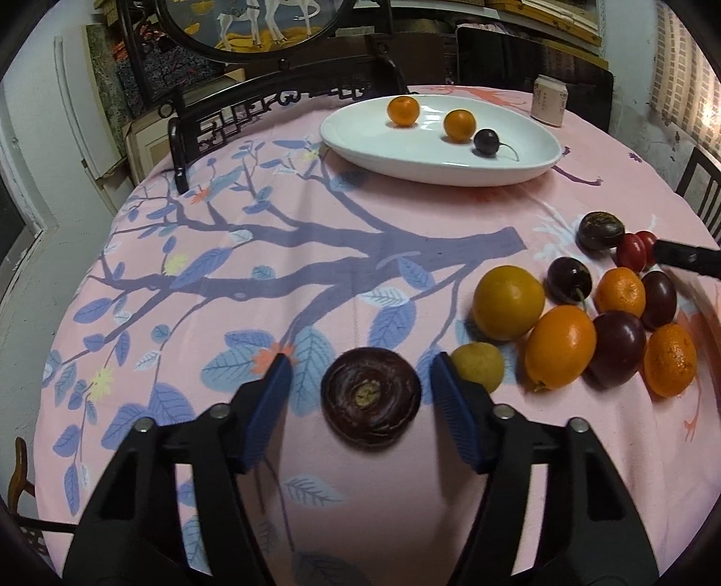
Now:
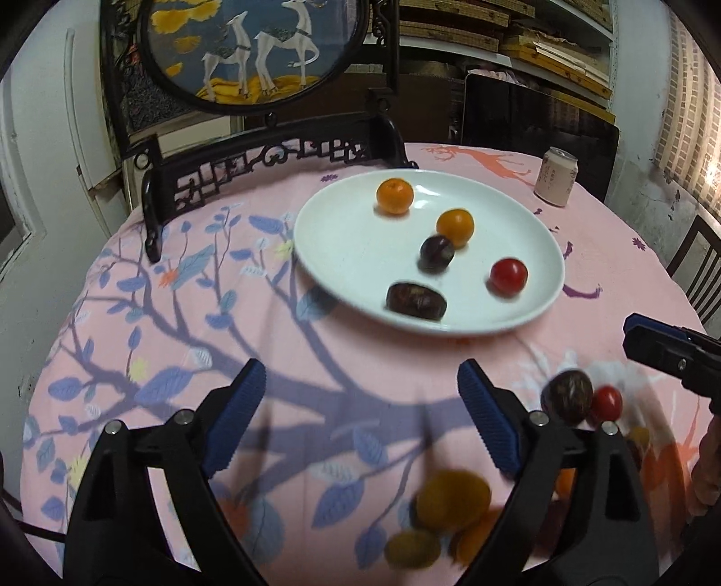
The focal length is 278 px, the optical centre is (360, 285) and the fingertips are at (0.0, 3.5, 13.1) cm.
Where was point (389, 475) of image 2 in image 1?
[439, 297]
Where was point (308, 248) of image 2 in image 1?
[335, 142]
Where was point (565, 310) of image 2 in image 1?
[570, 188]
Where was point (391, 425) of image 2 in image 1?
[432, 255]
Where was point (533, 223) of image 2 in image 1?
[529, 123]
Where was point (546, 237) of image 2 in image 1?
[541, 131]
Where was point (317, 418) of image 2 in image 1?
[360, 255]
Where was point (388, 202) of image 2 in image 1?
[398, 114]
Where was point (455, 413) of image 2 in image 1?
[490, 247]
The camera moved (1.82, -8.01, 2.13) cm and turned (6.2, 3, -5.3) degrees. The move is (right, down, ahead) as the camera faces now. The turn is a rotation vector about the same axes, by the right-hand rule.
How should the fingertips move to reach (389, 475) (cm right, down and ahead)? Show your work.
Match in image 1: (439, 297)
Lens distortion: too large to triangulate
Depth ~ 12.6 cm
Right of the camera ~ 1.6 cm
Down from the camera ~ 10.4 cm
From the fingertips = (right, down, depth) - fingertips = (1.6, 10.4, 12.6) - (0.0, 3.5, 13.1) = (1.6, 6.9, -0.5) cm
Would the fingertips close on that exact spot? no
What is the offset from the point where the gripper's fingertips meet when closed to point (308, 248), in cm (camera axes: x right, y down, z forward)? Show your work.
Match in image 1: (335, 142)
Lens distortion: too large to triangulate
Depth ~ 22.7 cm
Right of the camera = (x - centre x) * depth / focal length = (308 - 360) * 22.7 / 278 = -4.2 cm
Down from the camera = (y - centre y) * depth / focal length = (248 - 285) * 22.7 / 278 = -3.0 cm
From the fingertips = (right, down, depth) - fingertips = (-4.2, -3.0, 22.7) - (0.0, 3.5, 13.1) = (-4.2, -6.5, 9.6) cm
Would the fingertips close on that exact spot? no
